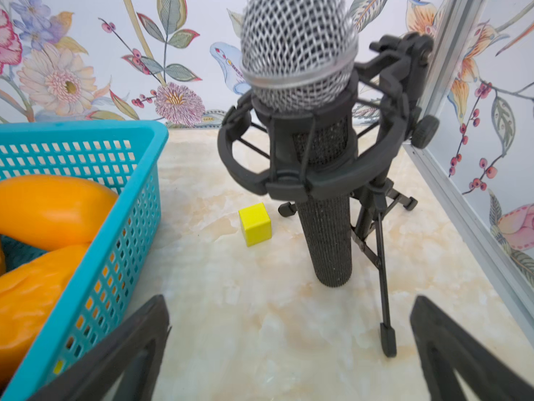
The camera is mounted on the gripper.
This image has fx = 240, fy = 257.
Input: is the gripper right of the yellow cube
Return a boolean.
Output: True
Input: how to center the jaws on the microphone? left or right, up or down, how much
Give it in centimetres.
Output: right by 0.1; up by 9.0
Input: How far in the gripper's pointing direction does the microphone lie beyond the fingertips? Give it in centimetres. Just the number.
Output: 3.9
